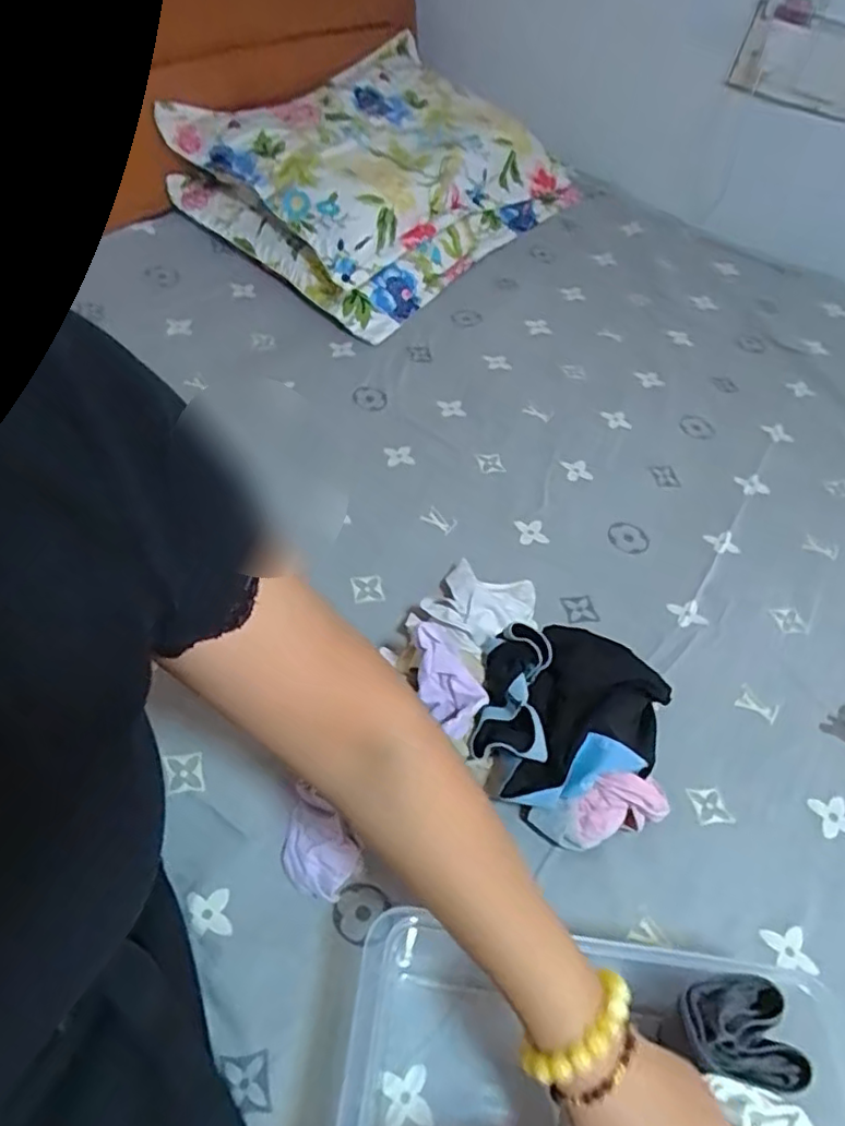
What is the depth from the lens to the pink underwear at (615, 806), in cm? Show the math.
Edge pixels: (574, 826), (665, 795)
Physical size parallel to the image plane ≈ 8.9 cm
Apparent size = √((665 - 574)² + (826 - 795)²) = 96 px
Focal length ≈ 660 px
Distance from the camera = focal length · physical size / apparent size = 660 · 8.9 / 96 = 61.2 cm
